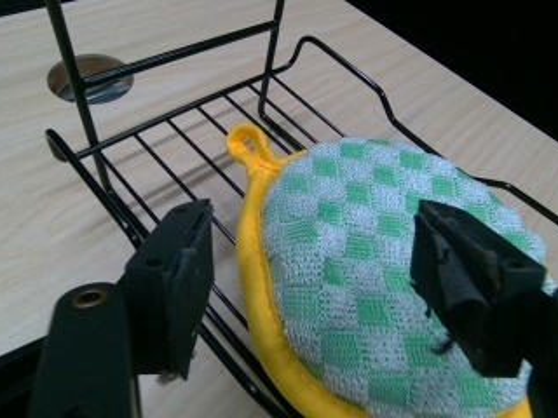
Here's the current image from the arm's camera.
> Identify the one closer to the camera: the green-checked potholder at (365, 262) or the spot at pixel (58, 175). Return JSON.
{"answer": "green-checked potholder at (365, 262)"}
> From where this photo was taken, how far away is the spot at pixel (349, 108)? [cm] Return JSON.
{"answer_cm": 26.5}
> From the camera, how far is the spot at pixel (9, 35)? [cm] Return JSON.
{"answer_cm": 24.6}
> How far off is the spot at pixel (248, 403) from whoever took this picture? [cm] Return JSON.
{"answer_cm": 15.0}
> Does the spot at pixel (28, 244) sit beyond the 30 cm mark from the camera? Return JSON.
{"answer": false}
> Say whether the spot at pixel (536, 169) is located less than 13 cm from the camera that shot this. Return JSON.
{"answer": false}
